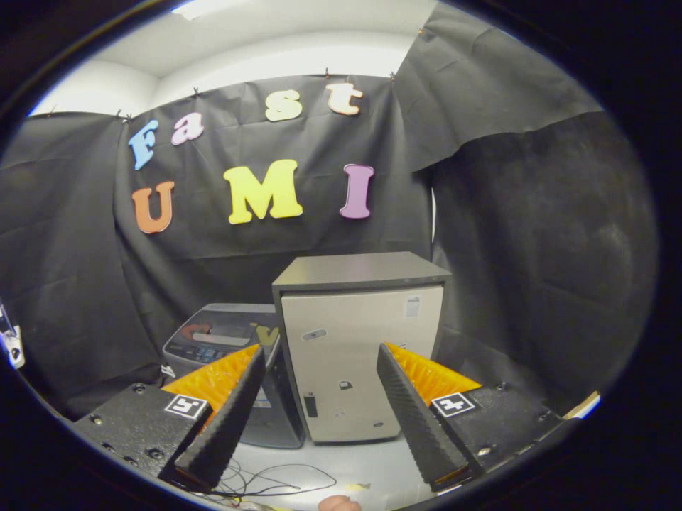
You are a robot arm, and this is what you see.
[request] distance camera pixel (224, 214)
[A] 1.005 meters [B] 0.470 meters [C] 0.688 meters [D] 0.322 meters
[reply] [A] 1.005 meters
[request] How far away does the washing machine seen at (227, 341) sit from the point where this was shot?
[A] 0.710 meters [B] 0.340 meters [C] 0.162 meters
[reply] [A] 0.710 meters
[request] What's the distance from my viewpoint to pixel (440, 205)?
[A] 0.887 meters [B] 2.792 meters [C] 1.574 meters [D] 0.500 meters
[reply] [A] 0.887 meters
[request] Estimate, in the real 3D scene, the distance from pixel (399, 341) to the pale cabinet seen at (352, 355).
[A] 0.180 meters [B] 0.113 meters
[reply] [B] 0.113 meters
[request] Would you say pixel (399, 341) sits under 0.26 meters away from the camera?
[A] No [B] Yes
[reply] [A] No
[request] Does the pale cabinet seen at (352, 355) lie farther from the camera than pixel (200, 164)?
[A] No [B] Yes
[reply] [A] No
